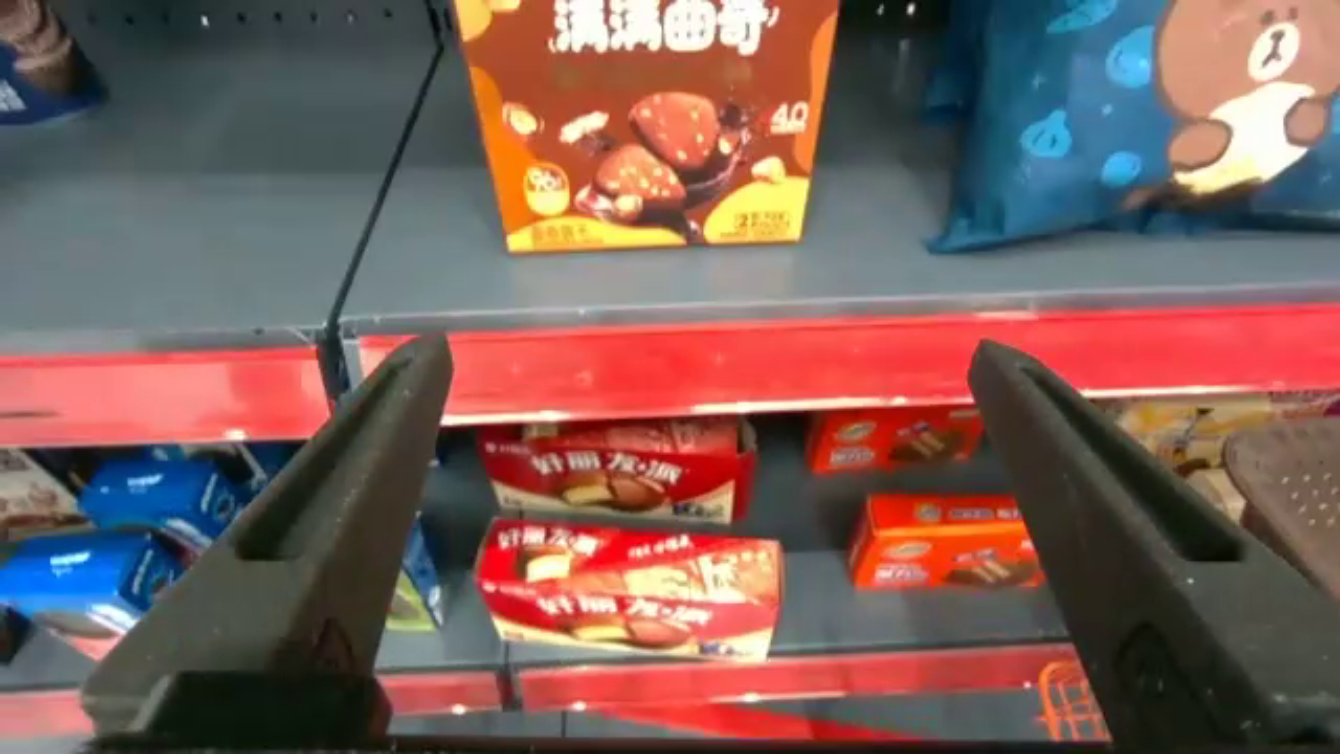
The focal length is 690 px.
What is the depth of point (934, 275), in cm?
30.3
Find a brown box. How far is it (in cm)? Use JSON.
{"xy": [652, 116], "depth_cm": 26.6}
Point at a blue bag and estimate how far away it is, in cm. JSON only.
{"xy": [1142, 116], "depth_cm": 26.9}
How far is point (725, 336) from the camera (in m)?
0.295
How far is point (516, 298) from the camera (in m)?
0.300
